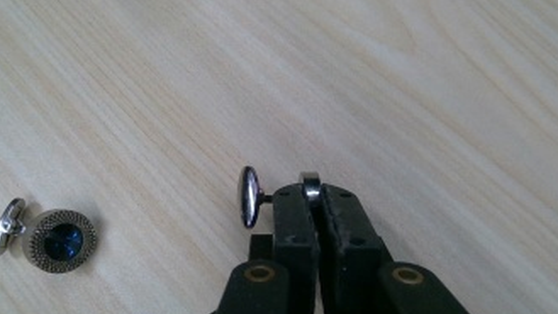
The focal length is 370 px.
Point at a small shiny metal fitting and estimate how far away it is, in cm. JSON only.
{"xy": [58, 235], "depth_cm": 10.6}
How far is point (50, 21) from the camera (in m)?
0.133
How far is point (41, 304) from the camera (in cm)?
11.0
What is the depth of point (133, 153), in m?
0.122
